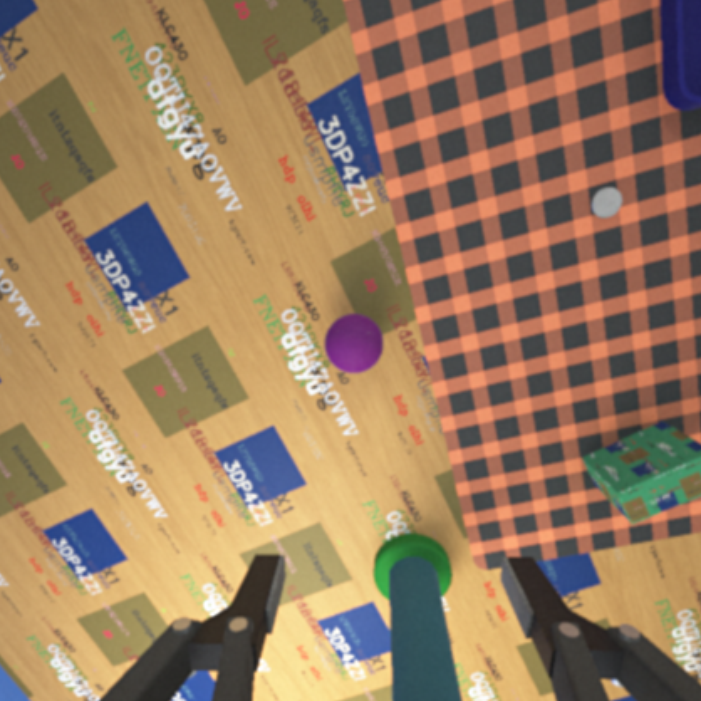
> What is the distance that the fingertips are from the coin at (606, 202)?
40.4 centimeters
> The ball is the target. How far do I shift sideways and vertically to align?
Left by 1.6 centimeters; up by 2.8 centimeters
> gripper to the box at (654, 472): go left or go right?
Right
